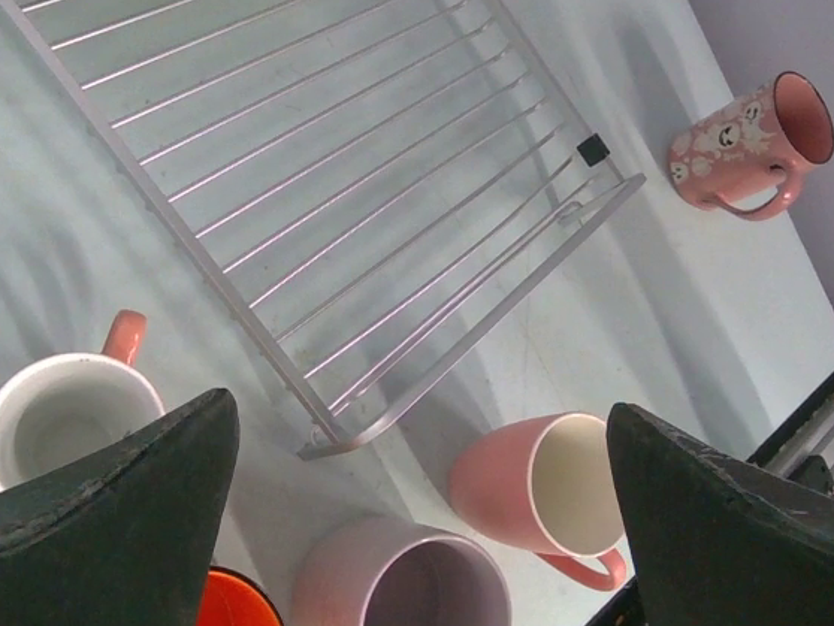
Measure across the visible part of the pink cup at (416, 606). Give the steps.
Real size: about 12.2 cm
Endpoints: (292, 606), (510, 606)
Size in the image = 510 - 292 = 218 px
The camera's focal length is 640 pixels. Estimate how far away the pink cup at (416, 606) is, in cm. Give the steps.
Distance from the camera = focal length * real size / size in the image = 640 * 12.2 / 218 = 35.8 cm
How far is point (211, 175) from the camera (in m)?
0.400
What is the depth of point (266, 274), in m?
0.406
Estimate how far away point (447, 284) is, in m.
0.473
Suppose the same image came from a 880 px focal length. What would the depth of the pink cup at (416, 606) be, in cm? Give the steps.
Distance from the camera = focal length * real size / size in the image = 880 * 12.2 / 218 = 49.2 cm
